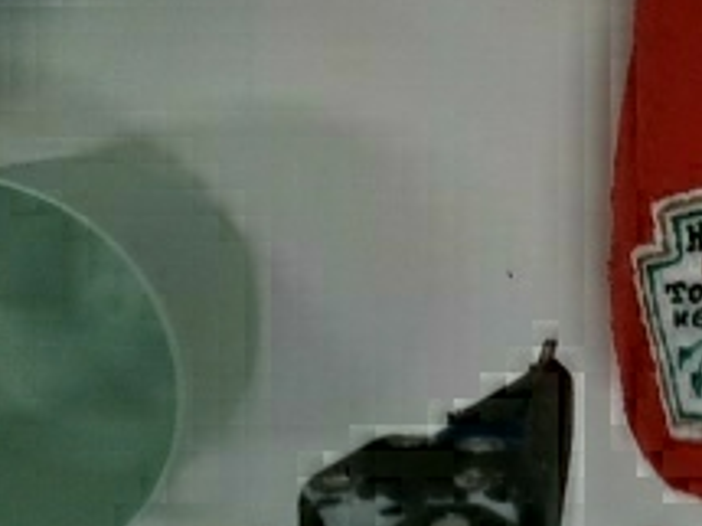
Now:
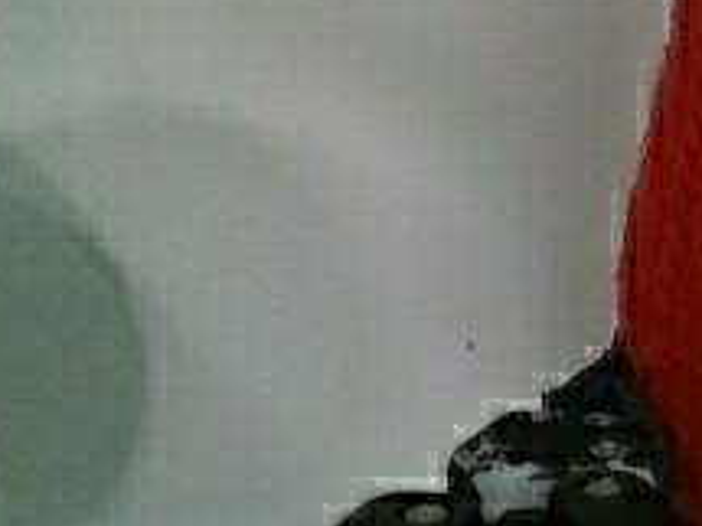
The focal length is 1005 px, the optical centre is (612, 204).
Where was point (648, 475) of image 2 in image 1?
on the gripper
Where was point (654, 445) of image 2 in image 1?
on the gripper
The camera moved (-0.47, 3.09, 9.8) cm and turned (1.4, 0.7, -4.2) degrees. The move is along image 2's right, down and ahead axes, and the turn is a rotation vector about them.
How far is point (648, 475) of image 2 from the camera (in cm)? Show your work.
Match in image 1: it moves with the camera, so can't triangulate
Estimated depth ≈ 11.5 cm
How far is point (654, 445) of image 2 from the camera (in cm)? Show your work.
Match in image 1: it moves with the camera, so can't triangulate
Estimated depth ≈ 12.4 cm
